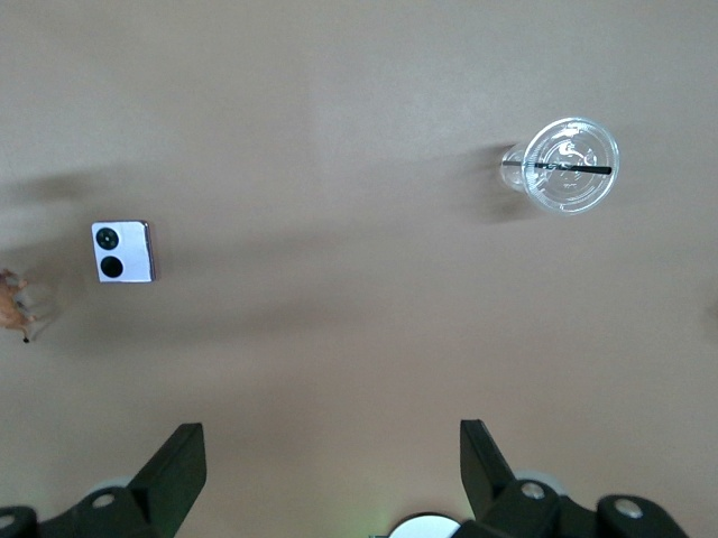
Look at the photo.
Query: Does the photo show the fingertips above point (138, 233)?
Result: no
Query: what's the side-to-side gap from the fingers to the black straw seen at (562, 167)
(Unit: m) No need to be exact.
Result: right 0.22
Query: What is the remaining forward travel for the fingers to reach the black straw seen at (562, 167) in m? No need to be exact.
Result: 0.29
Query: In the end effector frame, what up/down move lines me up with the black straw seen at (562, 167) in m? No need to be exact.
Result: up 0.13
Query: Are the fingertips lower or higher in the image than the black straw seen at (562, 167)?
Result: lower
